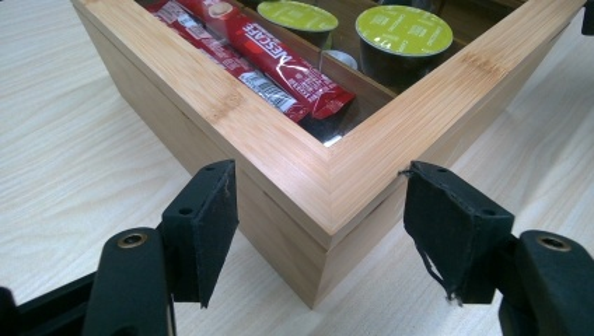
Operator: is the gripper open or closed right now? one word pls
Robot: Open
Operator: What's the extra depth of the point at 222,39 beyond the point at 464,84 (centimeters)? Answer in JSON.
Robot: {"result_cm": 5.5}
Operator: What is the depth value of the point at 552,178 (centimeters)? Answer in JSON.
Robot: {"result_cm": 20.8}
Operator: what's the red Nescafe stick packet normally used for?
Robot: It's used to make a cup of instant coffee.
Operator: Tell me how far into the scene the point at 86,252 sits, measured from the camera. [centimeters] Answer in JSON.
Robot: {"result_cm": 17.0}
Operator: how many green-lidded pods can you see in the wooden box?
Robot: Two pods
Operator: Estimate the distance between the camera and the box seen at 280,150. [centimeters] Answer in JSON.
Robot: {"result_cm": 10.6}
